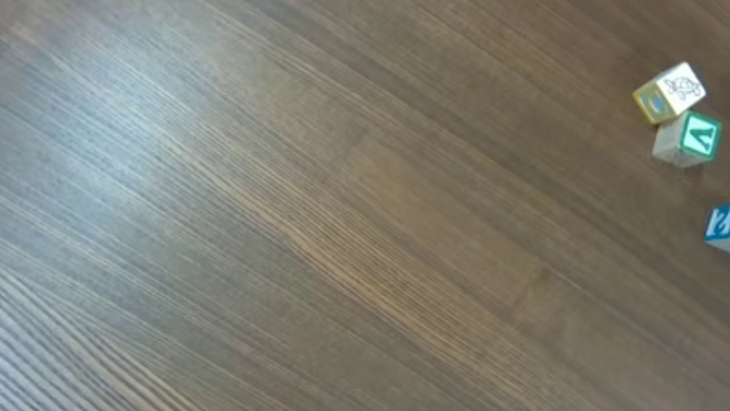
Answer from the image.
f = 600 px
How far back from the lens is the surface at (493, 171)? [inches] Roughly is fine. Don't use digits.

Eighteen inches

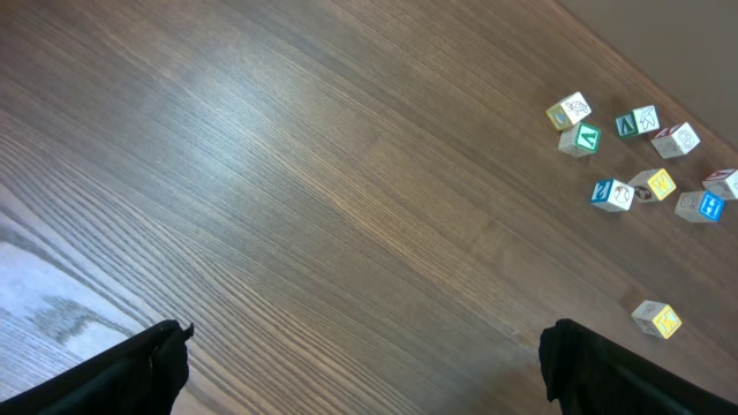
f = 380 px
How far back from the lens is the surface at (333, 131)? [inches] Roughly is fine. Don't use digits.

Seventeen inches

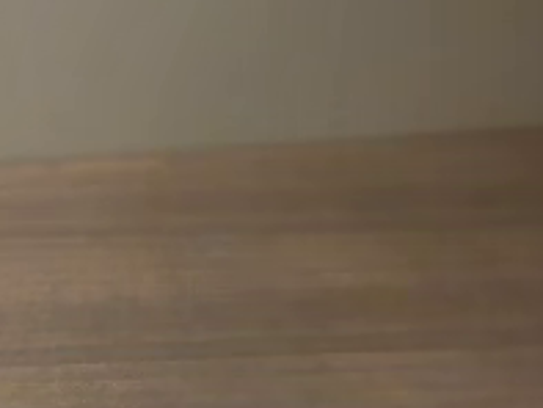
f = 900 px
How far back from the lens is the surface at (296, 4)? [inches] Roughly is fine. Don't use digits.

Twenty-five inches

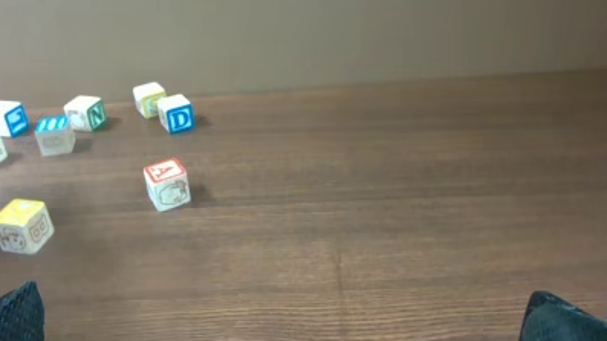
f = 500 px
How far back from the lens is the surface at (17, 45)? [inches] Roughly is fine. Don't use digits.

Twenty-two inches

